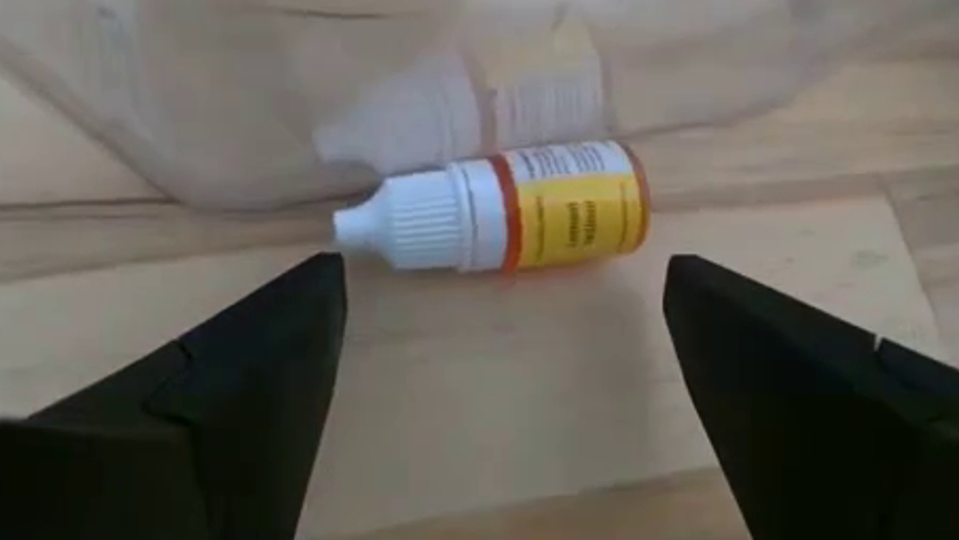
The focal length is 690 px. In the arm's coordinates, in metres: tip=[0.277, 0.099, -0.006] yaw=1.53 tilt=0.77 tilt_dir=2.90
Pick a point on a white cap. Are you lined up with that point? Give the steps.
White cap: pixel (407, 225)
Going straight down, the gripper lands at: (511, 290)
Gap right in the picture ≈ -0.018 m
Gap up in the picture ≈ 0.007 m
Picture right, in the arm's axes = (cos(yaw), sin(yaw)) = (cos(1.53), sin(1.53)) = (0.041, 0.999)
Picture up, in the arm's axes = (-sin(yaw), cos(yaw)) = (-0.999, 0.041)
Move = gap right * picture right + gap up * picture up = -0.018 * (0.041, 0.999) + 0.007 * (-0.999, 0.041) = (-0.008, -0.018) m
New position = tip + move = (0.277, 0.099) + (-0.008, -0.018) = (0.269, 0.081) m
Distance to move = sqrt((-0.008)^2 + (-0.018)^2) = 0.01970 m
Lined up (within 0.02 m)? 0.01970 < 0.02, so yes
